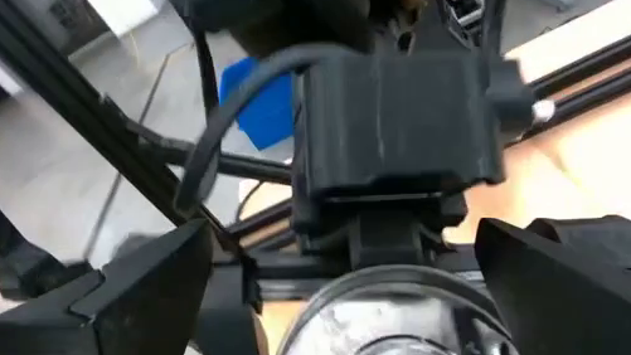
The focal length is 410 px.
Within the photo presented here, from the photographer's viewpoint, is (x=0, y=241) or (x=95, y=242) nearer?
(x=0, y=241)

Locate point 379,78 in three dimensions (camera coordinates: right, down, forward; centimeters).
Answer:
(1.6, -2.5, 10.0)

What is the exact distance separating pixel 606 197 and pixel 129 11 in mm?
4876

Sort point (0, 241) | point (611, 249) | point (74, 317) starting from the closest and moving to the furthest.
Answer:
point (74, 317) → point (611, 249) → point (0, 241)

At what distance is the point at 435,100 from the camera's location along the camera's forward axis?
0.099 meters

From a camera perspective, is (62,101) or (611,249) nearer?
(611,249)

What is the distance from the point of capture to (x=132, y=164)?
0.451m

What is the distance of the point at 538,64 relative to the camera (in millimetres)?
565

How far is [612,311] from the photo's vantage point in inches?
2.62

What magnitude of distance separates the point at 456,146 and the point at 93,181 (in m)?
3.247

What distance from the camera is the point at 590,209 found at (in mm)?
408

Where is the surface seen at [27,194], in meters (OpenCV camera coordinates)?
(-2.418, 0.142, 3.312)

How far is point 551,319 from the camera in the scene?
8.0cm

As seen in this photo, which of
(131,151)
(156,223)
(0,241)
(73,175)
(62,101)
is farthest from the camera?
(73,175)

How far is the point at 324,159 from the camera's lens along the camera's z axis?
10.1 cm

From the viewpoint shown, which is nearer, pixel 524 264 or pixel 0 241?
pixel 524 264

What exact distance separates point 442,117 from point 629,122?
47.9 centimetres

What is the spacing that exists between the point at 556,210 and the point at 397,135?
0.397 meters

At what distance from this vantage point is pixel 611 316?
67 millimetres

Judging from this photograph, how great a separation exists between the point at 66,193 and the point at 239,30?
11.154 feet

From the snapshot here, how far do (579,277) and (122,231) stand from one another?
2501mm

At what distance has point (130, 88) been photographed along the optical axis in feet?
11.534

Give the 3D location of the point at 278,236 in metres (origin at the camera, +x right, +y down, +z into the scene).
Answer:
(-0.051, 0.080, 0.559)
